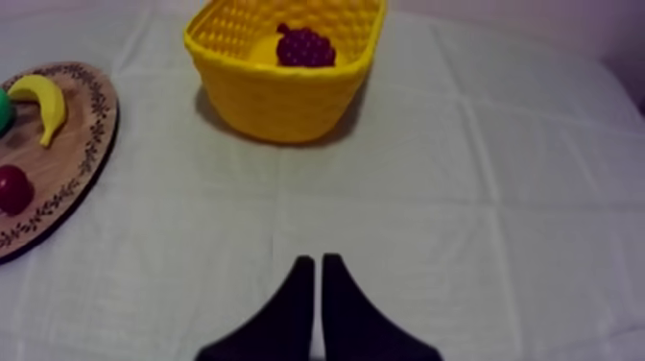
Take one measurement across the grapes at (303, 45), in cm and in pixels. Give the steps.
Actual size ≈ 6.5 cm
Endpoints: (277, 44), (332, 47)
Apparent size = √((332 - 277)² + (47 - 44)²) = 55 px
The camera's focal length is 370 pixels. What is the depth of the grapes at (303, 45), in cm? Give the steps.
Depth = focal length × actual size / apparent size = 370 × 6.5 / 55 = 43.7 cm
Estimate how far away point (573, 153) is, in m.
0.411
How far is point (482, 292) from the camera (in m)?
0.302
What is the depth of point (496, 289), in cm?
30.4
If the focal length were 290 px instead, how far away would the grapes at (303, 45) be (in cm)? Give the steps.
Depth = focal length × actual size / apparent size = 290 × 6.5 / 55 = 34.3 cm
